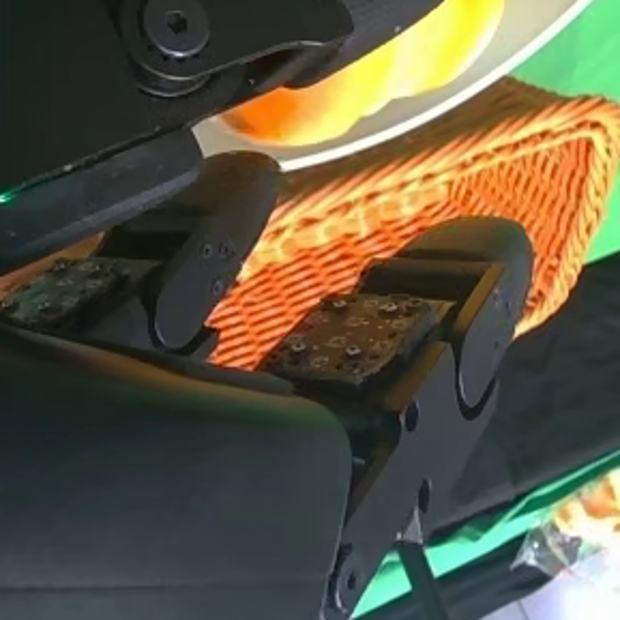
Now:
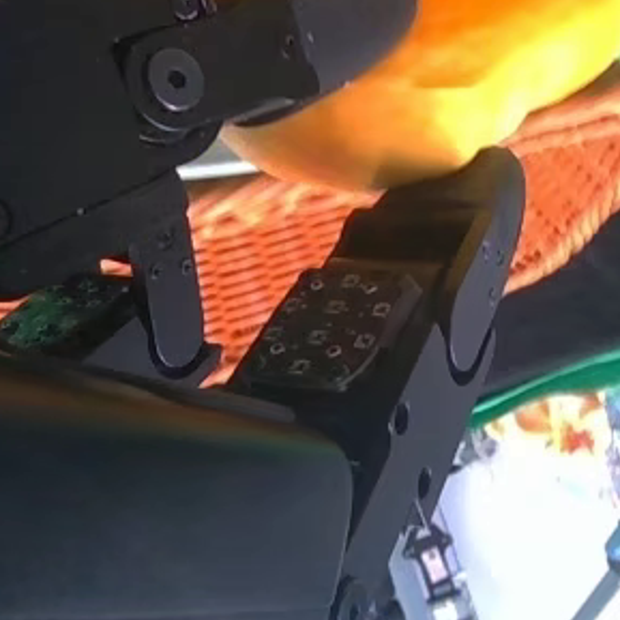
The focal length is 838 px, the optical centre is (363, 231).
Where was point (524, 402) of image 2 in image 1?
[586, 483]
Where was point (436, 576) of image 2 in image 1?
out of view
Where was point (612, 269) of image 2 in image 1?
out of view
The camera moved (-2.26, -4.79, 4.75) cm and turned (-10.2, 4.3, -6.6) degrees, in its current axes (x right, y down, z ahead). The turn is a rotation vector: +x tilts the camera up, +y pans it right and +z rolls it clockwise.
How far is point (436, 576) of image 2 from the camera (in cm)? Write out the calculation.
Same point in image 1: out of view, so can't triangulate
Estimated depth ≈ 134.8 cm
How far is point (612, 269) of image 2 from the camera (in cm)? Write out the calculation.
Same point in image 1: out of view, so can't triangulate
Estimated depth ≈ 87.9 cm
